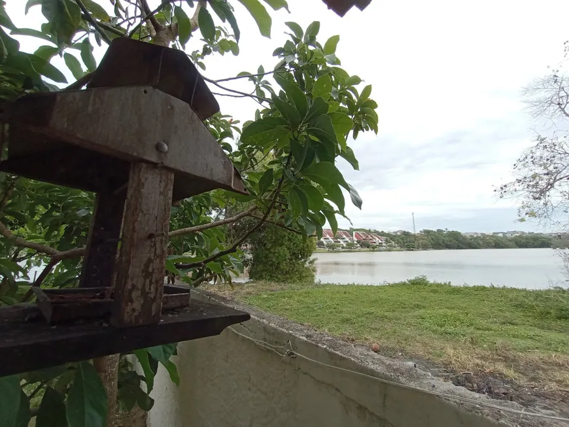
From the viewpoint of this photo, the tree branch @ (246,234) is 1.035 m away.
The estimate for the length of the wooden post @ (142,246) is 0.248 m.
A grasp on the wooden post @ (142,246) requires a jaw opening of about 0.069 m.
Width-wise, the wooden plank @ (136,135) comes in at 0.118 m.
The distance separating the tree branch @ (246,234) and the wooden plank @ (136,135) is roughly 0.502 m.
